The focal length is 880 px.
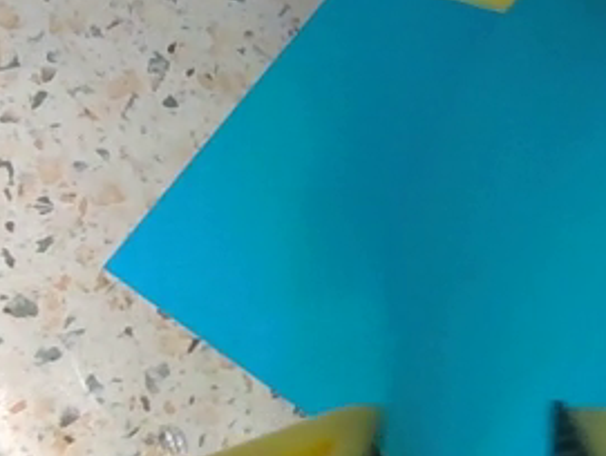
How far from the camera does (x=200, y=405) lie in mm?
145

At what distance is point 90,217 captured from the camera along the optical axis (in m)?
0.143

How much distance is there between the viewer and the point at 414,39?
0.139 meters

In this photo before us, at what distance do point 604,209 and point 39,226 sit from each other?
0.090 m

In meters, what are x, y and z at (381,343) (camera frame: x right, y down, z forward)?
(0.013, 0.018, 0.142)

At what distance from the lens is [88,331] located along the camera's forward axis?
14.3 centimetres

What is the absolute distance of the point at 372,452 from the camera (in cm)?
8.7

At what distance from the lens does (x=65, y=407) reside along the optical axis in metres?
0.143

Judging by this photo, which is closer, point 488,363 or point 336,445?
point 336,445

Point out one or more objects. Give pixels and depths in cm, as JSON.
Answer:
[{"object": "sheet", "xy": [506, 206], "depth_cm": 14.2}]

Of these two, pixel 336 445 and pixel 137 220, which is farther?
pixel 137 220

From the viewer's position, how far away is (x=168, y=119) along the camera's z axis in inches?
5.66

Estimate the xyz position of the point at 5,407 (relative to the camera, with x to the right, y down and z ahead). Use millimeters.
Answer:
(-43, 26, 142)

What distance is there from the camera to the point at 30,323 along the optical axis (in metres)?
0.142

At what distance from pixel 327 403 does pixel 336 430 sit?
0.058m

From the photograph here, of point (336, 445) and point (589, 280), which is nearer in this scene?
point (336, 445)

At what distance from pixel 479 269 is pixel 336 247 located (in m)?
0.024
